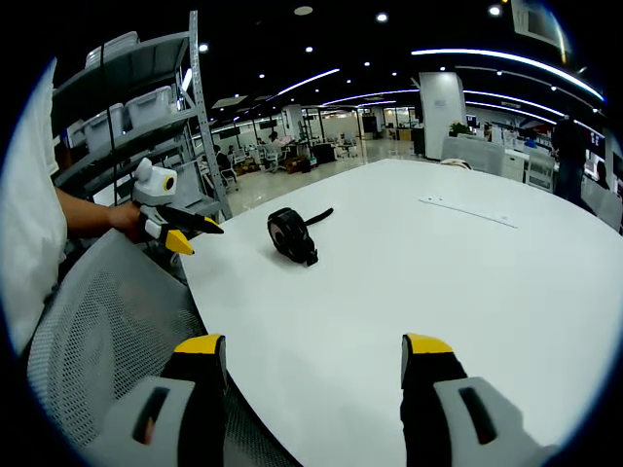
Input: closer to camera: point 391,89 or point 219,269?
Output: point 219,269
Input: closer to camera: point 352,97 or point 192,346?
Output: point 192,346
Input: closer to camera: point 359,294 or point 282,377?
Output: point 282,377
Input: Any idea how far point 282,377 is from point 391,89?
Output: ~6778 mm
